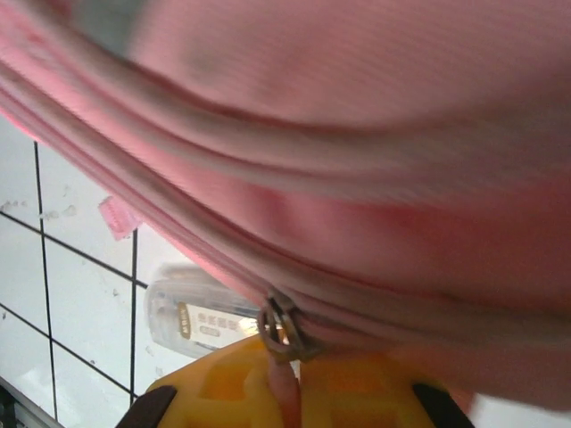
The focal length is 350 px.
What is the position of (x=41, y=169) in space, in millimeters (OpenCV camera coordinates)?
(-175, -34, 251)

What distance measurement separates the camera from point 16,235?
289mm

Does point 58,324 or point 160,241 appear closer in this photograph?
point 160,241

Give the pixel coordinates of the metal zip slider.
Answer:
(285, 328)

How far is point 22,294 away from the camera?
30.9 cm

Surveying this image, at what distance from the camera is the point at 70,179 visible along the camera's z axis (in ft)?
0.779

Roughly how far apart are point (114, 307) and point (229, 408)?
0.225 m

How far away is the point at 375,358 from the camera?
72 millimetres

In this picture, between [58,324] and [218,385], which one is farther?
[58,324]

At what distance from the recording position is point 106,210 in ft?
0.739

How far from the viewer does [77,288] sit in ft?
0.874

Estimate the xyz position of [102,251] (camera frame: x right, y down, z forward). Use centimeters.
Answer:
(-12.6, 2.3, 24.1)

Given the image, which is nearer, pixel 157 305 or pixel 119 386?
pixel 157 305

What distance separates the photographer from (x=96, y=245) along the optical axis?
0.243 m

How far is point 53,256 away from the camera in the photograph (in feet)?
0.890

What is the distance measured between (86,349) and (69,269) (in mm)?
70

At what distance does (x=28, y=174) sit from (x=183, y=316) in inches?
6.75

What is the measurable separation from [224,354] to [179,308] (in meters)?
0.136

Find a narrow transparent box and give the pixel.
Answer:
(193, 319)
